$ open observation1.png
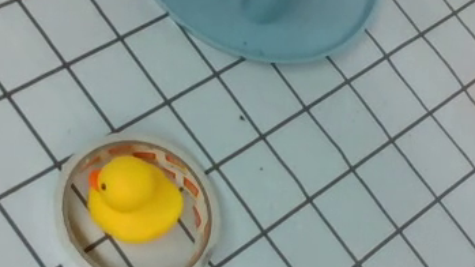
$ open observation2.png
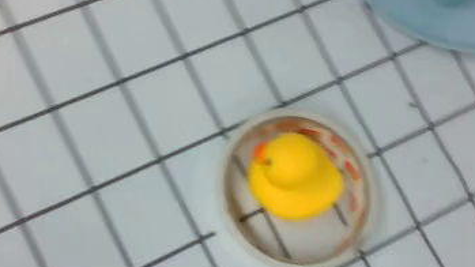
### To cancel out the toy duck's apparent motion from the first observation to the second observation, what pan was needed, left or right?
Right

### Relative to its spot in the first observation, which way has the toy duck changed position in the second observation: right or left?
Right

